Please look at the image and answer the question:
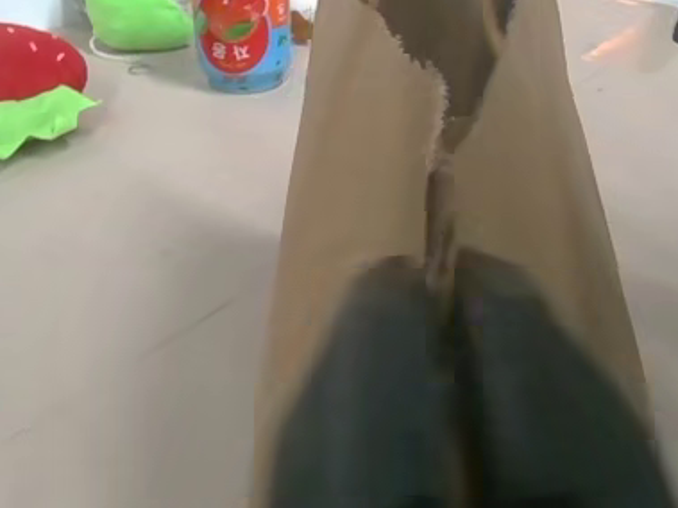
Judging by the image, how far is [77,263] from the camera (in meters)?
0.322

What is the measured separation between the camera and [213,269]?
317 millimetres

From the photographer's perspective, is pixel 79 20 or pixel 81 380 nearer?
pixel 81 380

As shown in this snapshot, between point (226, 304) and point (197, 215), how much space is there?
0.253ft

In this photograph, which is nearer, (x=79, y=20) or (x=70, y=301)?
(x=70, y=301)

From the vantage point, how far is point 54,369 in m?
0.264

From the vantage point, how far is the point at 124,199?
373 mm

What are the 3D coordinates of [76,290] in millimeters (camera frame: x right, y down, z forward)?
(-110, 15, 304)

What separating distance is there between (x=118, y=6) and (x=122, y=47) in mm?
29

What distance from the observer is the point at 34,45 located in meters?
0.418

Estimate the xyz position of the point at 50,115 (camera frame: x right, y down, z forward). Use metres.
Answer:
(-0.162, -0.079, 0.406)

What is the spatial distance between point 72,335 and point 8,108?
182 mm

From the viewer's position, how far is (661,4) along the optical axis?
2.351ft

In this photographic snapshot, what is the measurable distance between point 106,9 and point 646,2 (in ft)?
1.761

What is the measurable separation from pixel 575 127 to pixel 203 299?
0.195 metres

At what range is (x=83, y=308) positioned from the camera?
0.294 m

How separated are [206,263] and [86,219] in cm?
7.8

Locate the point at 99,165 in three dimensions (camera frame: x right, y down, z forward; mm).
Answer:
(-134, -50, 405)

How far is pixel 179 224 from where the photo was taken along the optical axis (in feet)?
1.149

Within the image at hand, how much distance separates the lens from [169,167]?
404mm

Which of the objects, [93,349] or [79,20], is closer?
[93,349]
